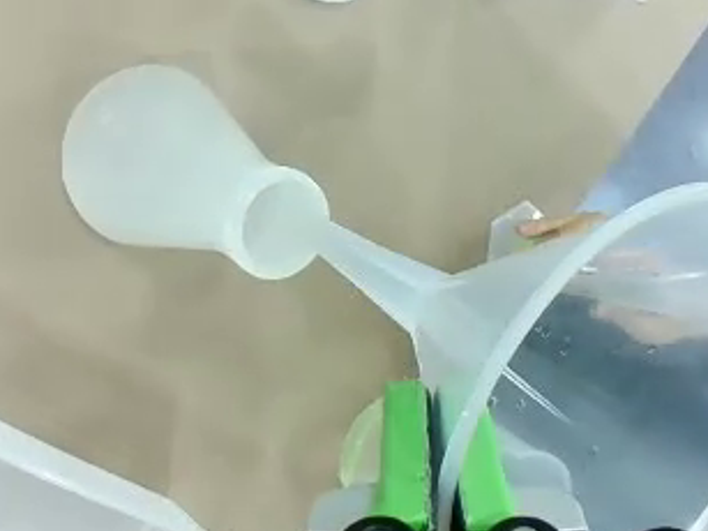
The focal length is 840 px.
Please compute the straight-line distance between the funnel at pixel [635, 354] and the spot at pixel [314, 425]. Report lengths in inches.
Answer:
Roughly 18.2 inches
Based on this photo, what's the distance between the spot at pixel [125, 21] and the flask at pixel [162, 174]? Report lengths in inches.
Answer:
Roughly 4.8 inches
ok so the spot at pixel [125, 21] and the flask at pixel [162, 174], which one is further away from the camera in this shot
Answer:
The spot at pixel [125, 21]
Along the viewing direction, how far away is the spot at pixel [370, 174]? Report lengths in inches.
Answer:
Roughly 22.8 inches
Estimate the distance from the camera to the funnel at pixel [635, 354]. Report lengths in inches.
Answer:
Roughly 7.0 inches
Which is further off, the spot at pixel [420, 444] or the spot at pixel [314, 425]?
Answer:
The spot at pixel [314, 425]
